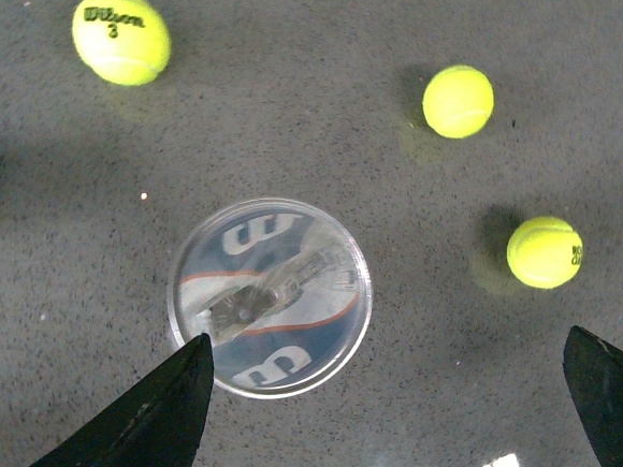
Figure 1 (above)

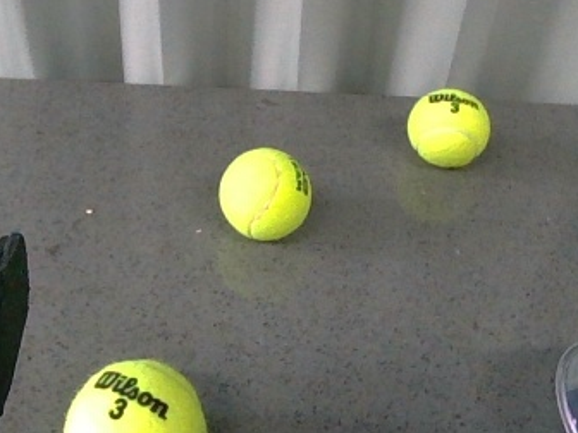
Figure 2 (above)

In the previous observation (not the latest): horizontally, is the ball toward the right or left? left
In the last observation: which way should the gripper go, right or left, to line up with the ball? left
